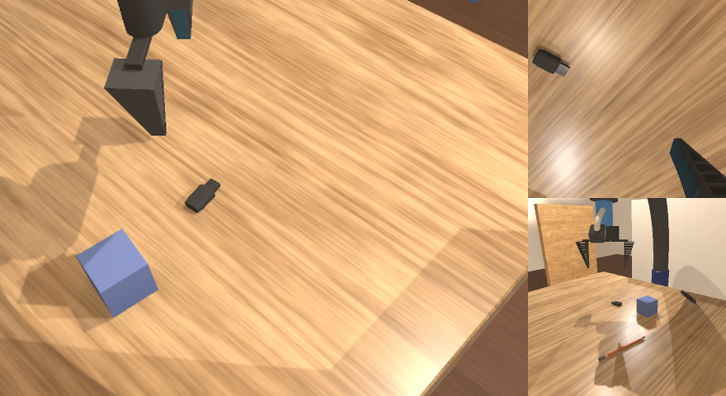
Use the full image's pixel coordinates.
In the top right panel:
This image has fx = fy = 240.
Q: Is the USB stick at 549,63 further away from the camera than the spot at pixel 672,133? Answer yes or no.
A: No
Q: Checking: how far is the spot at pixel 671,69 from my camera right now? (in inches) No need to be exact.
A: Approx. 11 inches
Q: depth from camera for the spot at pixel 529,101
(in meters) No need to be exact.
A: Approx. 0.27 meters
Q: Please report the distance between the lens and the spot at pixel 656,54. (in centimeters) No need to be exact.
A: Approx. 26 centimeters
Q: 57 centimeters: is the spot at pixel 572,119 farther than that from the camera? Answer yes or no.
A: No
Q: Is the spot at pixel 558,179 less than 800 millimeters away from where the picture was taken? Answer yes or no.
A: Yes
